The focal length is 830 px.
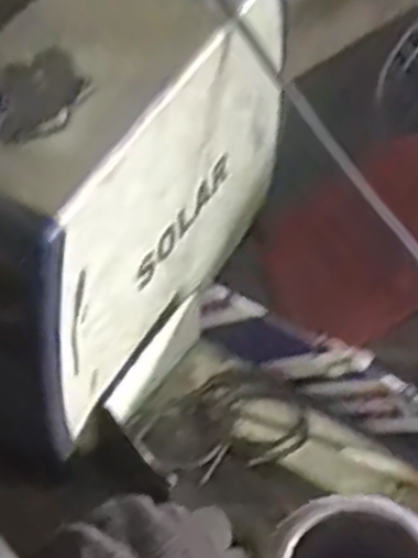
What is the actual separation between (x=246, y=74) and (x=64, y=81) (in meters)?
0.140

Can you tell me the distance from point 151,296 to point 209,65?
0.154 m

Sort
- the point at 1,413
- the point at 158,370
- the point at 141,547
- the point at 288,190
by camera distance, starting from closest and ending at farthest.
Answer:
the point at 141,547
the point at 1,413
the point at 158,370
the point at 288,190

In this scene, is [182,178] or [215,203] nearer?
[182,178]

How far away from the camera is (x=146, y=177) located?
0.512 meters

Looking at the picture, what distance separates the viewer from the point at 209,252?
0.654 metres

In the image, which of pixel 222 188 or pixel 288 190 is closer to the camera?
pixel 222 188

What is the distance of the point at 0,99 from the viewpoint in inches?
18.14

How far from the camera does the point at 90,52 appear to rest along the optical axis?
52.3 centimetres

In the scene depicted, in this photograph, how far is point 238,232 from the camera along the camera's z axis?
2.316 feet

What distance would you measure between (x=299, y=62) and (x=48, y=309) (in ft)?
1.930

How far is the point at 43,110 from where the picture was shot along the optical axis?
500 mm

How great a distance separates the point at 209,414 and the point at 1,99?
269mm

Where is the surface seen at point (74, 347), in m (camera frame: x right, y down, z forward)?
(-0.080, 0.041, 0.496)

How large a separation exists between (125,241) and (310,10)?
0.500 metres

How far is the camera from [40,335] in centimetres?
46.6

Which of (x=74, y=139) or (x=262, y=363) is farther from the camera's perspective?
(x=262, y=363)

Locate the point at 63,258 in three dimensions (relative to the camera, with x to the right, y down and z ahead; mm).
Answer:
(-77, -10, 445)

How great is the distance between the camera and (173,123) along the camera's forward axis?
52.5 cm

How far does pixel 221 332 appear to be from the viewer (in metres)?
0.642

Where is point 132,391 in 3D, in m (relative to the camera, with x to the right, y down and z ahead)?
(-0.054, 0.080, 0.585)

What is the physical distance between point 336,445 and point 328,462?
16 millimetres

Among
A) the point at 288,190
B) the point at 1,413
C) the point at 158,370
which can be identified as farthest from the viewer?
the point at 288,190
